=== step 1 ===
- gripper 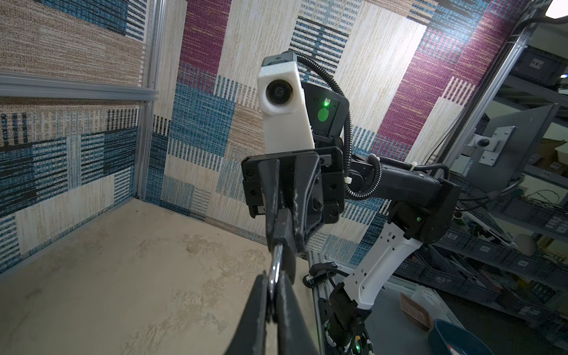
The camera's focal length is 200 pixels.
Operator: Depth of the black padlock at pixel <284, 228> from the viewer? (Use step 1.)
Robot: 117 mm.
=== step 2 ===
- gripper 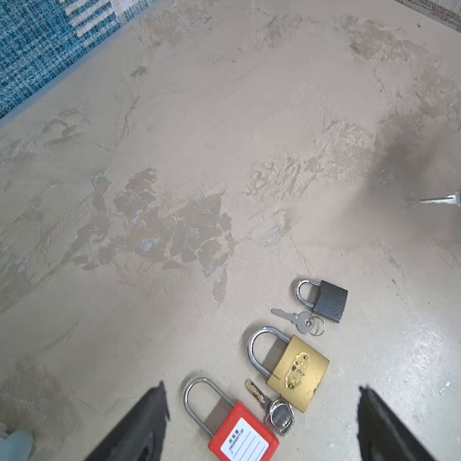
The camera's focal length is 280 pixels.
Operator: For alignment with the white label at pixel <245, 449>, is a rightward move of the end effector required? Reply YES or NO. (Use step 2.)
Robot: NO.
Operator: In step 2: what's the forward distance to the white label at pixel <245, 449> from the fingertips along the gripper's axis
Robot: 71 mm.
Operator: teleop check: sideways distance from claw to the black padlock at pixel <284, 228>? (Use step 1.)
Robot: 8 mm to the right.
